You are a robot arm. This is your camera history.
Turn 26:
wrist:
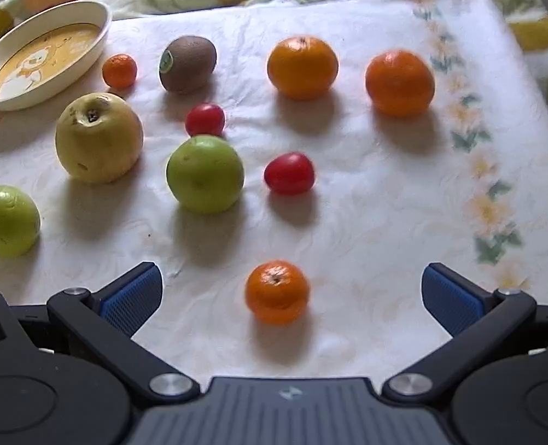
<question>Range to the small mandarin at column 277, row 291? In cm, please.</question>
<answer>22 centimeters</answer>
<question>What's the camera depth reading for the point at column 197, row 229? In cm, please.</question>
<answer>27 centimeters</answer>
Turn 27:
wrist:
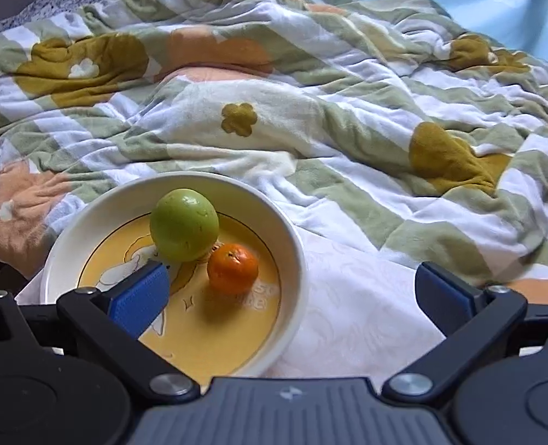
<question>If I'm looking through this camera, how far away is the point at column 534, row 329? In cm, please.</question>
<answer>8 centimeters</answer>
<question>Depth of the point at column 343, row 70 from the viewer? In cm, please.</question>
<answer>77 centimeters</answer>
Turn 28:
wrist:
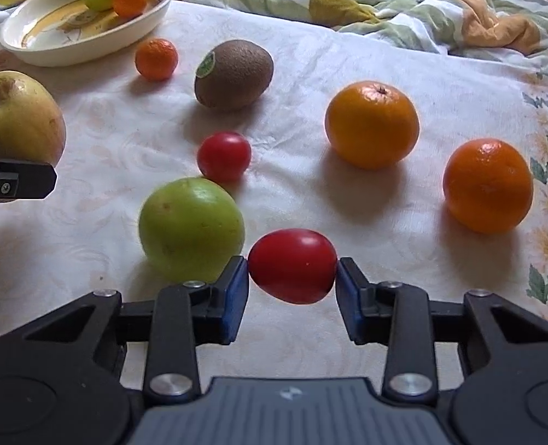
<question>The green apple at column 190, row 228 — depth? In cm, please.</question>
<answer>18 centimeters</answer>
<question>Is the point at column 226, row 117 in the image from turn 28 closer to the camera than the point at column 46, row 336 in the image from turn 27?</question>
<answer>No</answer>
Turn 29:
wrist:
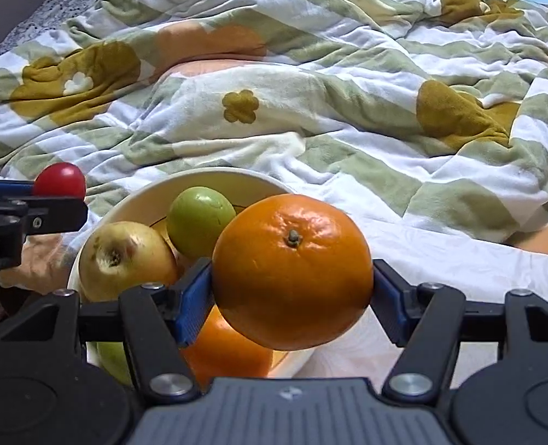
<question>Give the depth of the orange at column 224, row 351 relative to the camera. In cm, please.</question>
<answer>21 centimeters</answer>
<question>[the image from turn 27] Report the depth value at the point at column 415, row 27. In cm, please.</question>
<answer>90 centimeters</answer>
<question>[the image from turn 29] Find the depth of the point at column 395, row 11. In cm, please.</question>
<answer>80 centimeters</answer>
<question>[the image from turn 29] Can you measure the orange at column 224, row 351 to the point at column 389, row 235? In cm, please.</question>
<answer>16 centimeters</answer>
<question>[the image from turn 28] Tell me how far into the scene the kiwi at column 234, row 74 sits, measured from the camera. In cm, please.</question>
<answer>26 centimeters</answer>
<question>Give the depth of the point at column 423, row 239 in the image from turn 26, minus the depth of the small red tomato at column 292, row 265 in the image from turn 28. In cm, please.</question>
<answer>12 centimeters</answer>
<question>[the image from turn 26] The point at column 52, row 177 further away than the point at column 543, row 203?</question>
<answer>Yes</answer>
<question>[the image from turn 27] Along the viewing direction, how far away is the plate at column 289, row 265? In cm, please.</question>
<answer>29 centimeters</answer>
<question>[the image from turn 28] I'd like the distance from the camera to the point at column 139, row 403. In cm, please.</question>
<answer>6 centimeters</answer>
